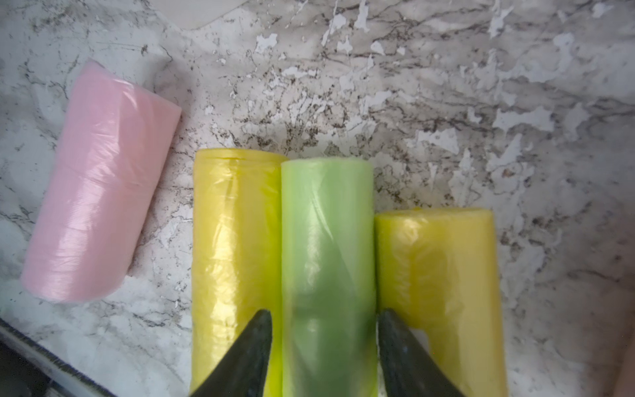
<question>In order to align with the pink roll seen at (120, 123), should the arm translate left or right? Reply in plain English.</question>
<answer>Left, that's it.</answer>
<question>Which gripper-frame move puts the fingers right at the green roll seen at (329, 295)? Give it in inches. Reply in plain English.</question>
<answer>It needs 0.1in right, 0.6in up and 0.0in forward.</answer>
<question>Compute the distance along the gripper's forward axis from the finger tips to the pink roll seen at (120, 123). Give it in inches. Reply in plain English.</question>
<answer>That'd be 2.5in.</answer>
<question>Tell me which way, left or right, the TCP should go for the yellow roll seen at (437, 268). Reply in plain English.</question>
<answer>Right, judging by the image.</answer>
<question>What depth does the camera see the yellow roll seen at (437, 268) at? Give it in inches. Reply in plain English.</question>
<answer>I'd estimate 3.4in.</answer>
